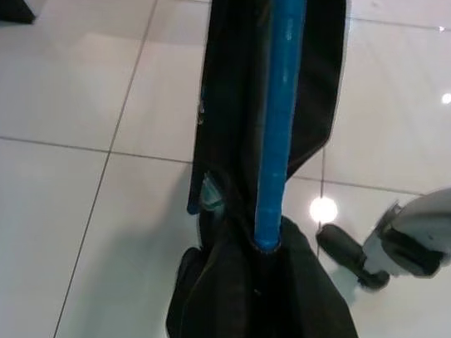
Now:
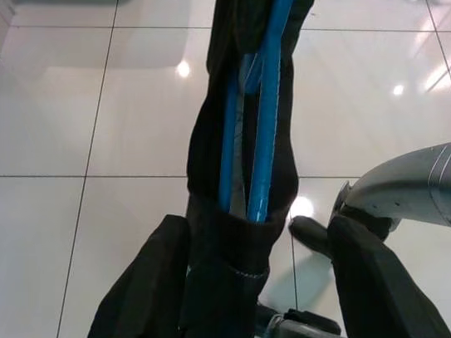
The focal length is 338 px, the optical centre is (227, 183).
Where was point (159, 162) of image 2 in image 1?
[186, 146]
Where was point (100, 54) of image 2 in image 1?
[141, 25]
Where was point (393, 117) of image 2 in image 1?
[448, 129]
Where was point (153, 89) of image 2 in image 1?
[190, 68]
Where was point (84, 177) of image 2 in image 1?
[108, 152]
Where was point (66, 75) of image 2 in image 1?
[103, 44]
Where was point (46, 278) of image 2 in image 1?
[58, 251]
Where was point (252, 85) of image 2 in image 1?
moved
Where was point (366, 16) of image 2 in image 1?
[434, 12]
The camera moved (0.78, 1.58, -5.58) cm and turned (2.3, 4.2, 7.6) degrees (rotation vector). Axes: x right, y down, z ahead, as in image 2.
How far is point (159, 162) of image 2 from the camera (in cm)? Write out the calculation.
Match in image 1: (186, 146)
Lens distortion: small
Corrected for the turn = (186, 146) rotated by (-2.3, -4.2, -7.6) degrees = (157, 167)
Parallax in y = 167 − 162 = 5 px, too small to triangulate
Depth ≈ 88.6 cm
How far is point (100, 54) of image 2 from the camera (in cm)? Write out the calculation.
Match in image 1: (141, 25)
Lens distortion: small
Corrected for the turn = (141, 25) rotated by (-2.3, -4.2, -7.6) degrees = (96, 52)
Parallax in x = 96 − 100 = -4 px, too small to triangulate
Depth ≈ 104.1 cm
